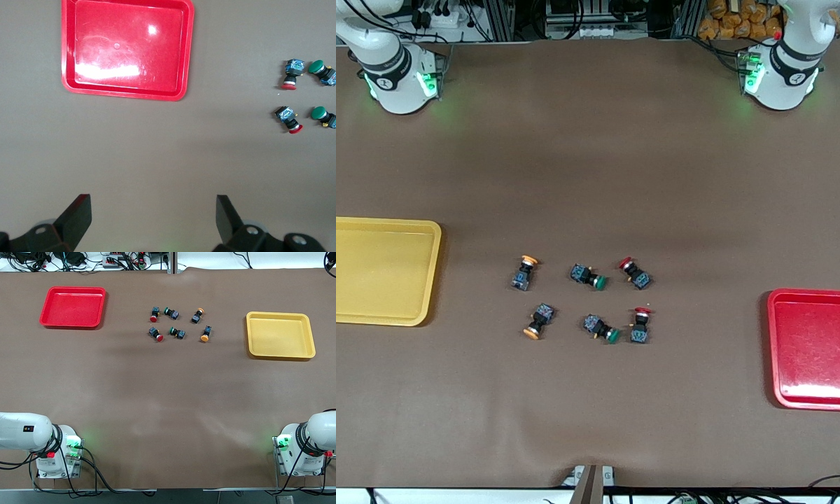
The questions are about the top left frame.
Estimate the distance that separates pixel (221,167) and the red tray at (126,48). I need it in mm. No need to be exact. Spell it out. four hundred forty millimetres
Depth of the red tray at (126,48) from the viewer (mm)? No need to be exact. Spell it out. five hundred seventy-seven millimetres
How far off is pixel (185,117) from whoever took this picture (mm)? No need to be exact. Spell it out. six hundred sixteen millimetres
